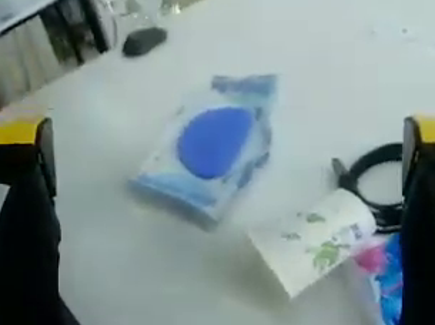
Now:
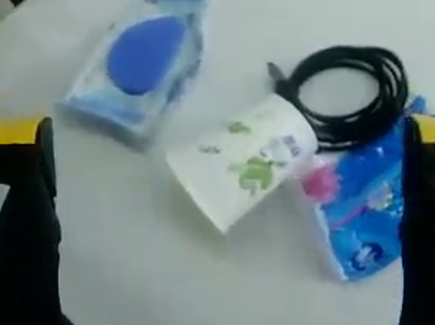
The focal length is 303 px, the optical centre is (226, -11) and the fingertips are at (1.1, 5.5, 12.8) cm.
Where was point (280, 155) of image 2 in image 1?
[346, 239]
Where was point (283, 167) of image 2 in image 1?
[347, 248]
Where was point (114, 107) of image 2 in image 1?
[186, 189]
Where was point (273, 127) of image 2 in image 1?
[343, 218]
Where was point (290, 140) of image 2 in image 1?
[355, 227]
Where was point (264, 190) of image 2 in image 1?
[331, 266]
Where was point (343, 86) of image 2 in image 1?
[394, 177]
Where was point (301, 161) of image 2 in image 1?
[362, 243]
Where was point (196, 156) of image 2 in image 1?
[279, 241]
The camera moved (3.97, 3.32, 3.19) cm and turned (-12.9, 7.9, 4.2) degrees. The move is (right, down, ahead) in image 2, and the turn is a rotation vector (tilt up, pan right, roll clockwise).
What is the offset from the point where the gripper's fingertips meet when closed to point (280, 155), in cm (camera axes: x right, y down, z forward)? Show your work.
In image 1: (346, 239)
Lens distortion: too large to triangulate
Estimated depth: about 15.1 cm
Right of the camera: about 3.1 cm
Down from the camera: about 9.4 cm
Offset = (right, down, depth) - fingertips = (3.1, 9.4, 15.1) - (1.1, 5.5, 12.8) = (2.0, 3.9, 2.3) cm
Between the fingers? no
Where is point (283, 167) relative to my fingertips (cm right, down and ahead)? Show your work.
In image 1: (347, 248)
Lens distortion: too large to triangulate
Estimated depth: about 15.0 cm
Right of the camera: about 3.3 cm
Down from the camera: about 10.2 cm
Offset = (right, down, depth) - fingertips = (3.3, 10.2, 15.0) - (1.1, 5.5, 12.8) = (2.2, 4.7, 2.2) cm
Between the fingers? no
